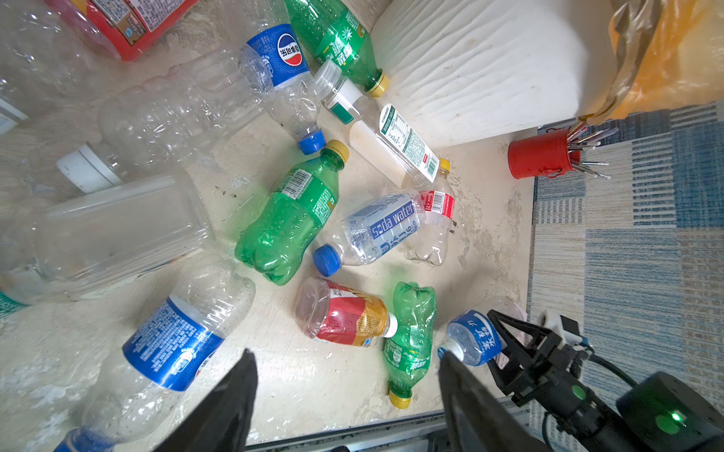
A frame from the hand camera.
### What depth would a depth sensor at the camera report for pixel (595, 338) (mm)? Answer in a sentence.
Seen from the camera, pixel (595, 338) lies at a depth of 580 mm.

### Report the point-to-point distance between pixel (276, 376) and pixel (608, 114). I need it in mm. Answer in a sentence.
Measured point to point, pixel (276, 376) and pixel (608, 114) are 411 mm apart.

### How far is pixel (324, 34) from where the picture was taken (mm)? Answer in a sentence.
The camera depth at pixel (324, 34) is 278 mm.

